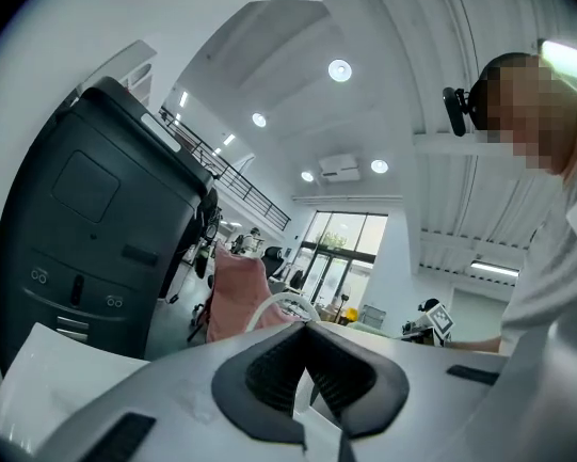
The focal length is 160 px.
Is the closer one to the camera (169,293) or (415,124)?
(415,124)

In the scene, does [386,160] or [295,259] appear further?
[295,259]

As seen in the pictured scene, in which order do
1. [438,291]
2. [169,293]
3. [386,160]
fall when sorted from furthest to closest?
[386,160]
[438,291]
[169,293]

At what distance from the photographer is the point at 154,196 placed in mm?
383

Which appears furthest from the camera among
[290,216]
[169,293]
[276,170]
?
[290,216]

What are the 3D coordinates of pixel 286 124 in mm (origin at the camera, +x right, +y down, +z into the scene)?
(-105, -3355, 4630)

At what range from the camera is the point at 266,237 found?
21.763 feet

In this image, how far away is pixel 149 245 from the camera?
39.9 centimetres

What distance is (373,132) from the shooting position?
3.607m

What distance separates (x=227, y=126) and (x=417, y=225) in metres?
6.221

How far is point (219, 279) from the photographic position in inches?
36.42

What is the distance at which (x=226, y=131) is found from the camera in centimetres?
506.4

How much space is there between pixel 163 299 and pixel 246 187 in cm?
502.3

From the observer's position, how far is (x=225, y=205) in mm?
5426

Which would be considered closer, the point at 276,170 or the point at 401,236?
the point at 401,236

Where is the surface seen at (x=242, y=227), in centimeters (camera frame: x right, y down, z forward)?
(-176.7, -13.4, 614.1)

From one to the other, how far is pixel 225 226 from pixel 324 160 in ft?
13.631

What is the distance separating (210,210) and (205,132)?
4693 mm

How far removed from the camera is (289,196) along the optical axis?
23.565ft

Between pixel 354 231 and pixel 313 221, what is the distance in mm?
1979

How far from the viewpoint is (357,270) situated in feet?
15.504

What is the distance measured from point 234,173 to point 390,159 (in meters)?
5.106

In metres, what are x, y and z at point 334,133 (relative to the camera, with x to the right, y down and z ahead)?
(1.289, -2.857, 4.257)
